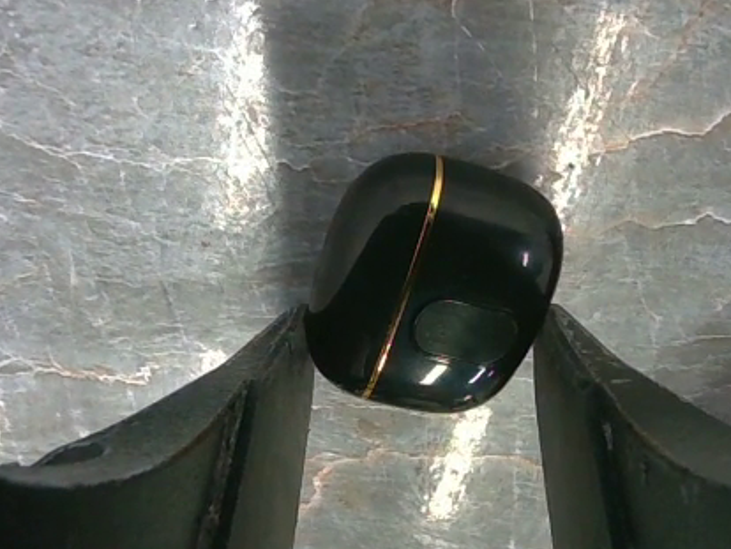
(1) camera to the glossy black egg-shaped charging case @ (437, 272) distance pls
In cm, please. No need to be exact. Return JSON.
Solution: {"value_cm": 12}
